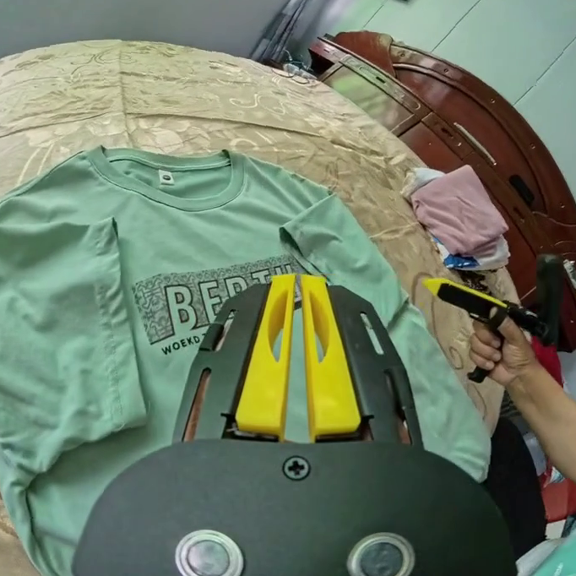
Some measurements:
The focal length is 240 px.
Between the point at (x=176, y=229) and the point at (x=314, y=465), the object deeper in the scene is the point at (x=176, y=229).
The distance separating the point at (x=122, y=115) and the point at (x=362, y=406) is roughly 0.519 m.
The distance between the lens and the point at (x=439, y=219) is 0.613 m.
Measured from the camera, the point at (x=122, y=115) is 0.293 m away.
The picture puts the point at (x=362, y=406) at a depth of 0.065 m.
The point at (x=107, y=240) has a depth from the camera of 0.194 m.
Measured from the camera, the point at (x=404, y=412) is 0.063 m away.
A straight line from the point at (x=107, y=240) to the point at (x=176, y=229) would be 0.076 m long.
